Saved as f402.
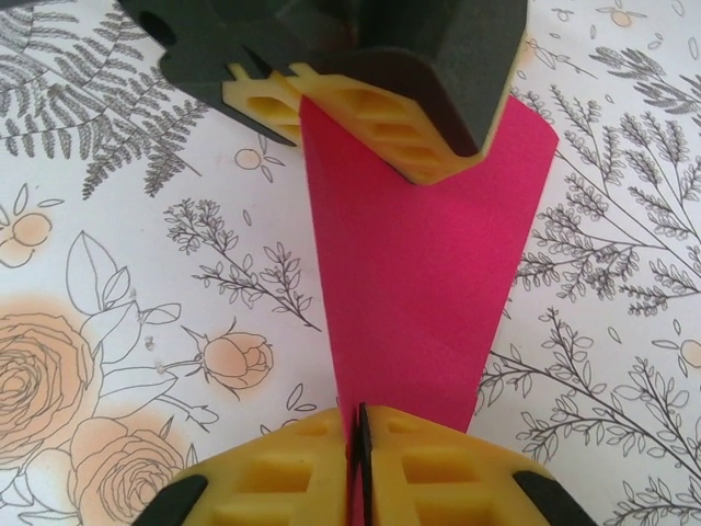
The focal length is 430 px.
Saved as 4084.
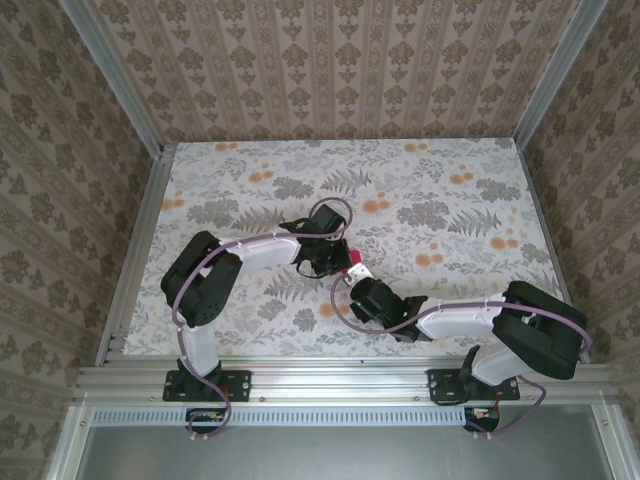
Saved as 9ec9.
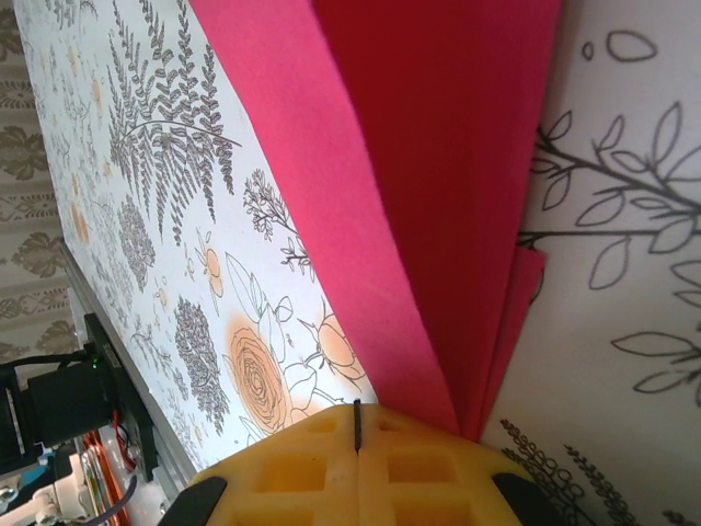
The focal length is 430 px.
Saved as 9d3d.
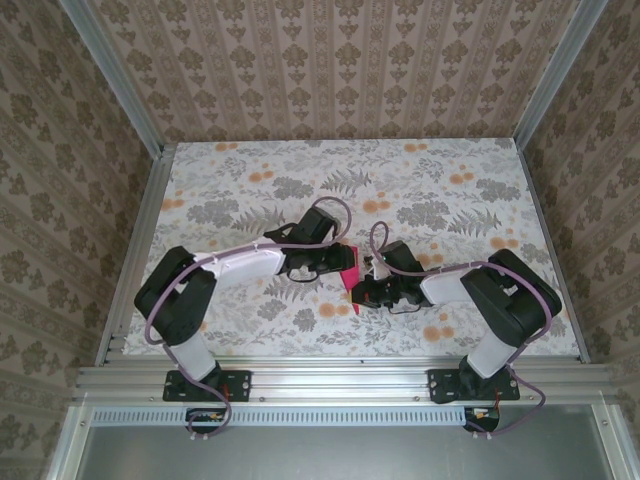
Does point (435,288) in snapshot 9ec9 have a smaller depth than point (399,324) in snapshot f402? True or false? True
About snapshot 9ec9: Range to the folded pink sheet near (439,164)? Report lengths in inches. About 2.4in
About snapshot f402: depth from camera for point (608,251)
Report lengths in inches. About 5.8in
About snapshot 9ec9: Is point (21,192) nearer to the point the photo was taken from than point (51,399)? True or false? False
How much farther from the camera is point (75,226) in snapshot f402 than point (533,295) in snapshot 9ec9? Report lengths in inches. 2.7in
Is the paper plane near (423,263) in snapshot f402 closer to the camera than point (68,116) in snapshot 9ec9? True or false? True
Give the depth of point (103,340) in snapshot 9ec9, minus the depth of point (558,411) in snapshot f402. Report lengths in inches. 11.2in
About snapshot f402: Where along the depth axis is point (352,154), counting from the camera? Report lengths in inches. About 4.0in
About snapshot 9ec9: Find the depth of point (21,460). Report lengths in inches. About 13.2in
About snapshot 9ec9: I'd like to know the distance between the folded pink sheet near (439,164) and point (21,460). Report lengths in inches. About 16.7in
